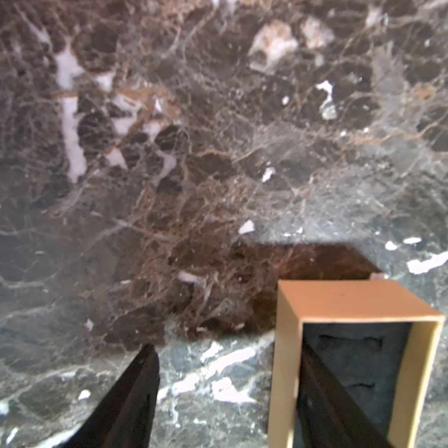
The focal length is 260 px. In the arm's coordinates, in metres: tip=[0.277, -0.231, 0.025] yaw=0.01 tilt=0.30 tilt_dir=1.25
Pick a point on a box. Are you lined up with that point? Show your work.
Box: pixel (313, 301)
Going straight down, the gripper lands at: (220, 335)
Gap right in the picture ≈ 0.030 m
Gap up in the picture ≈ 0.022 m
Picture right, in the arm's axes = (cos(yaw), sin(yaw)) = (cos(0.01), sin(0.01)) = (1.000, 0.010)
Picture up, in the arm's axes = (-sin(yaw), cos(yaw)) = (-0.010, 1.000)
Move = gap right × picture right + gap up × picture up = 0.030 × (1.000, 0.010) + 0.022 × (-0.010, 1.000) = (0.030, 0.022) m
Target = tip + move = (0.277, -0.231) + (0.030, 0.022) = (0.307, -0.209) m
Distance to move = √(0.030² + 0.022²) = 0.037 m
Lined up (within 0.02 m)? 0.037 ≥ 0.02, so no
